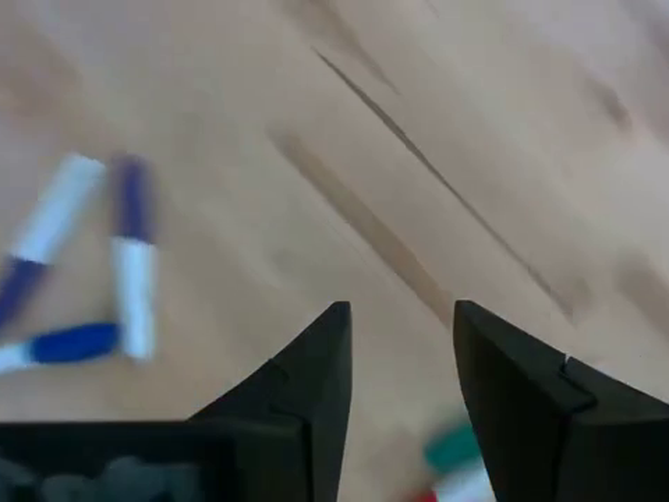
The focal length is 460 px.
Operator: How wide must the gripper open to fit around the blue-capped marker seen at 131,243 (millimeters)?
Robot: 19 mm.
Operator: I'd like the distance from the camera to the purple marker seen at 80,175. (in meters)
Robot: 0.20 m.
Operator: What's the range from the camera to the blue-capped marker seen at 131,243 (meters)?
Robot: 0.20 m.
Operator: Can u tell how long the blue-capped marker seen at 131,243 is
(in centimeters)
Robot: 9 cm.
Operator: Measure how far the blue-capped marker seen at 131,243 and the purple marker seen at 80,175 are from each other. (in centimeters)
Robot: 4 cm.
